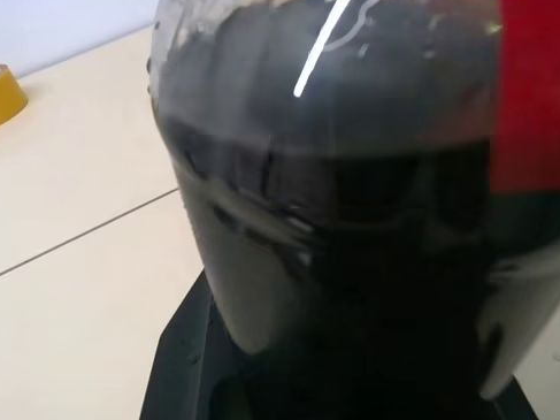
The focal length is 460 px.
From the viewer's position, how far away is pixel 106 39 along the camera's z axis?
0.539 m

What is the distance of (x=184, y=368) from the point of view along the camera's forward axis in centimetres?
6.5

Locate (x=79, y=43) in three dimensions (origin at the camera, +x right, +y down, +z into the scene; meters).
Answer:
(-0.241, -0.201, 0.529)

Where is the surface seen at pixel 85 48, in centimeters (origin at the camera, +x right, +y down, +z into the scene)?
(-23.5, -19.5, 53.3)

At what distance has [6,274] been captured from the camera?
23.6 cm

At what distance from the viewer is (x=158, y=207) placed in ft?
0.826

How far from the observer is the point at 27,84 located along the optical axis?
49.0cm

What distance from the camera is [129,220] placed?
249 millimetres

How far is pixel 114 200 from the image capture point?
0.266 meters

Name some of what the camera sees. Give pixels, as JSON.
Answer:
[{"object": "dark brown drink", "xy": [361, 260]}]

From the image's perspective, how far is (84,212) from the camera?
265mm
